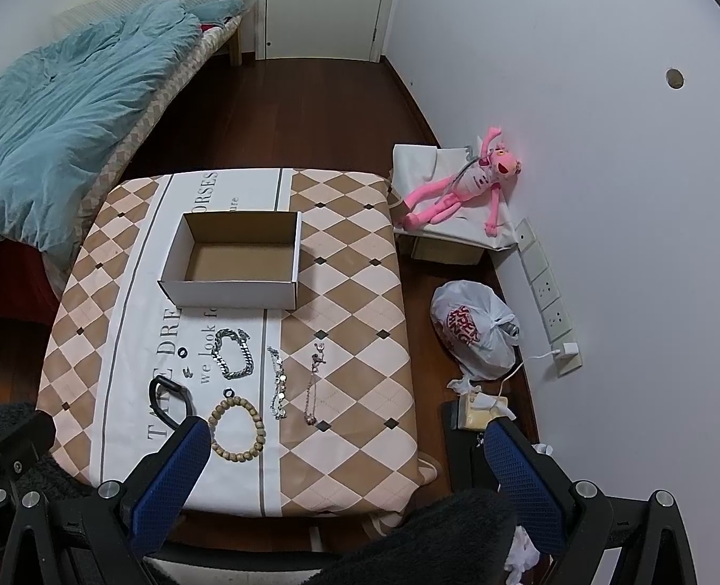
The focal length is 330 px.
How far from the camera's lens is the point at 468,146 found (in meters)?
1.078

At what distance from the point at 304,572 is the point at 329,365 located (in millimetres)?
277

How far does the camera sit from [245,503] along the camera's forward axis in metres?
0.304

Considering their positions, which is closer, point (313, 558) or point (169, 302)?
point (313, 558)

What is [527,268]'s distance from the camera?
0.850m

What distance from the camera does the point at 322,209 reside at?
1.793ft

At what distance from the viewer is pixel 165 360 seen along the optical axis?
37.4cm

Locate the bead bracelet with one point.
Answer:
(237, 429)

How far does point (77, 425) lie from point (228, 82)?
2.141 m

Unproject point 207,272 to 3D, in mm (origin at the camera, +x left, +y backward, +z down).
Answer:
(225, -449, -33)

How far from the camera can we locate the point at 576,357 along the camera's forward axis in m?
0.651

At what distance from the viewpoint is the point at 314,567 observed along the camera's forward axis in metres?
0.298

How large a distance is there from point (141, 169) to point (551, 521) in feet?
5.415

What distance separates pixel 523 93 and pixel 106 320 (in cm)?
113.0

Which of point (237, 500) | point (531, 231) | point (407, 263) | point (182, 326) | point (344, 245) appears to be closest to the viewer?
point (237, 500)

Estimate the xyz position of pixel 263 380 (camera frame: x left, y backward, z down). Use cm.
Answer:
(12.1, -38.6, 10.9)

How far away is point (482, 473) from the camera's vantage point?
2.386 feet

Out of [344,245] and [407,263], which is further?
[407,263]
